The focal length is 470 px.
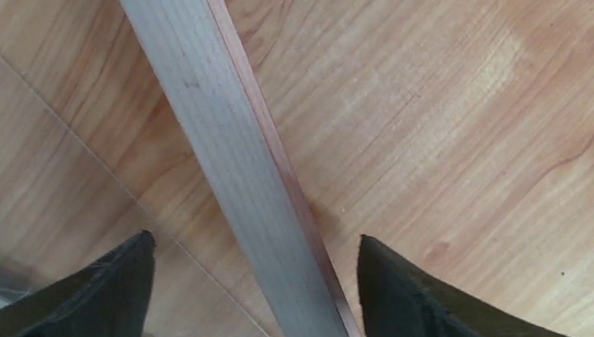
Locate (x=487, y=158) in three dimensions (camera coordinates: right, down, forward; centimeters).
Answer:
(6.4, -0.3, 16.7)

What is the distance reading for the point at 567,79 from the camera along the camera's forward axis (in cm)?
16.6

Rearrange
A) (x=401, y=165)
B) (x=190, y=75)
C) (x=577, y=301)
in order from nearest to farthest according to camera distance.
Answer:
(x=190, y=75)
(x=401, y=165)
(x=577, y=301)

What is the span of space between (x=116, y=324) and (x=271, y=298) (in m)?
0.038

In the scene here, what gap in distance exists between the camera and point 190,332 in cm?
16.1

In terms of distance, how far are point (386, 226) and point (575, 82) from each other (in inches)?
3.11

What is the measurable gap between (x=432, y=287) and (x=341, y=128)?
66 millimetres

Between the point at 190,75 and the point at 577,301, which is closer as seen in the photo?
the point at 190,75

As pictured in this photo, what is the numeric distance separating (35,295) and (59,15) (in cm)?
8.0

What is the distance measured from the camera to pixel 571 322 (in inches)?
7.57

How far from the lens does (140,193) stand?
14.6 centimetres

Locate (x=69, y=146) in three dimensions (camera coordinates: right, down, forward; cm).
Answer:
(-6.9, -0.7, 13.8)

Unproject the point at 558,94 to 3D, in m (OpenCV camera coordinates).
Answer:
(0.087, -0.024, 0.167)

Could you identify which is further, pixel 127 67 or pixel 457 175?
pixel 457 175

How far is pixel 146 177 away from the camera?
5.72 inches

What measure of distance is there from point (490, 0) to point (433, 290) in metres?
0.099

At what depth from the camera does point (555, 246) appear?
182 mm

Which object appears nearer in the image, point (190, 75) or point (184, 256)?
point (190, 75)

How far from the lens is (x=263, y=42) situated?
143 mm

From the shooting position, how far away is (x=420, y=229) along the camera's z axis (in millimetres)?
169

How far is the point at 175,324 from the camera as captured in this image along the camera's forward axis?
0.522ft

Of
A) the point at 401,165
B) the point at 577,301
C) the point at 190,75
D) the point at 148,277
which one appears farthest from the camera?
the point at 577,301

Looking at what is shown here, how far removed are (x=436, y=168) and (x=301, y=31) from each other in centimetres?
6.4
